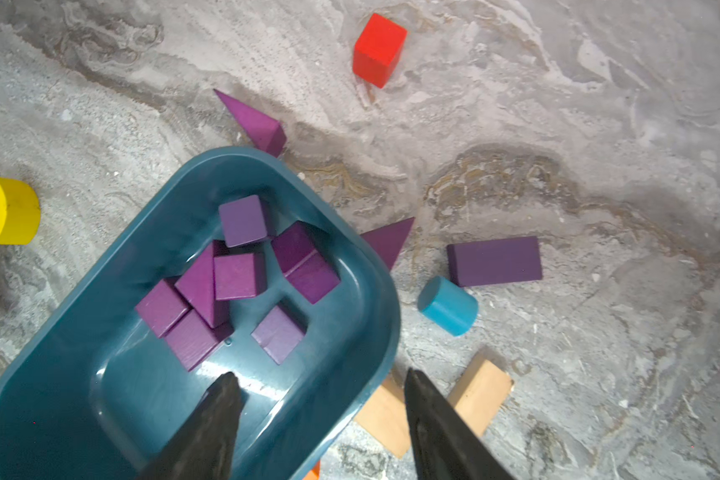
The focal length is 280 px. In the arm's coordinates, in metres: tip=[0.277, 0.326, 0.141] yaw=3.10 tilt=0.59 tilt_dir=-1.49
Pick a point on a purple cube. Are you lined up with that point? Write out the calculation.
Purple cube: pixel (239, 270)
Going straight down, the gripper lands at: (339, 318)
Offset right in the picture ≈ -0.071 m
Offset up in the picture ≈ 0.034 m
Picture right, in the arm's axes = (cos(yaw), sin(yaw)) = (cos(3.10), sin(3.10)) = (-0.999, 0.042)
Picture up, in the arm's axes = (-sin(yaw), cos(yaw)) = (-0.042, -0.999)
Move = offset right × picture right + offset up × picture up = -0.071 × (-0.999, 0.042) + 0.034 × (-0.042, -0.999) = (0.070, -0.037) m
Goal = tip + move = (0.277, 0.326) + (0.070, -0.037) = (0.347, 0.289) m
Distance to move = √(0.070² + (-0.037)²) = 0.079 m
Lined up (within 0.02 m)? 0.079 ≥ 0.02, so no
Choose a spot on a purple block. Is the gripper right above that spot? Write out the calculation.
Purple block: pixel (491, 261)
Going straight down, the gripper lands at: (339, 318)
Offset right in the picture ≈ 0.111 m
Offset up in the picture ≈ 0.043 m
Picture right, in the arm's axes = (cos(yaw), sin(yaw)) = (cos(3.10), sin(3.10)) = (-0.999, 0.042)
Picture up, in the arm's axes = (-sin(yaw), cos(yaw)) = (-0.042, -0.999)
Move = offset right × picture right + offset up × picture up = 0.111 × (-0.999, 0.042) + 0.043 × (-0.042, -0.999) = (-0.113, -0.038) m
Goal = tip + move = (0.277, 0.326) + (-0.113, -0.038) = (0.164, 0.288) m
Distance to move = √((-0.113)² + (-0.038)²) = 0.119 m
Lined up (within 0.02 m)? 0.119 ≥ 0.02, so no
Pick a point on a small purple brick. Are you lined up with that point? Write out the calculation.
Small purple brick: pixel (192, 340)
Going straight down, the gripper lands at: (339, 318)
Offset right in the picture ≈ -0.104 m
Offset up in the picture ≈ -0.012 m
Picture right, in the arm's axes = (cos(yaw), sin(yaw)) = (cos(3.10), sin(3.10)) = (-0.999, 0.042)
Picture up, in the arm's axes = (-sin(yaw), cos(yaw)) = (-0.042, -0.999)
Move = offset right × picture right + offset up × picture up = -0.104 × (-0.999, 0.042) + (-0.012) × (-0.042, -0.999) = (0.104, 0.008) m
Goal = tip + move = (0.277, 0.326) + (0.104, 0.008) = (0.381, 0.334) m
Distance to move = √(0.104² + 0.008²) = 0.104 m
Lined up (within 0.02 m)? 0.104 ≥ 0.02, so no
